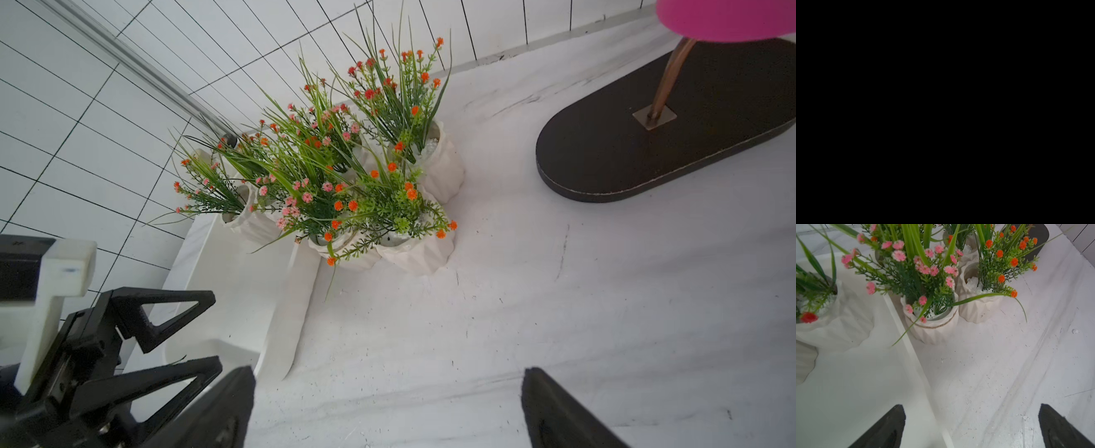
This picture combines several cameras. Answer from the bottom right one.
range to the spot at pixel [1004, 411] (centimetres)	23.0
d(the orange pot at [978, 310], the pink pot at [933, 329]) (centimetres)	9.0
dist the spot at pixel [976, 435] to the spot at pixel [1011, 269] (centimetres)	23.7
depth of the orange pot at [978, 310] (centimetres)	24.2
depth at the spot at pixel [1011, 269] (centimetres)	16.8
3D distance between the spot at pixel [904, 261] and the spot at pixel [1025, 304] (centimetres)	27.9
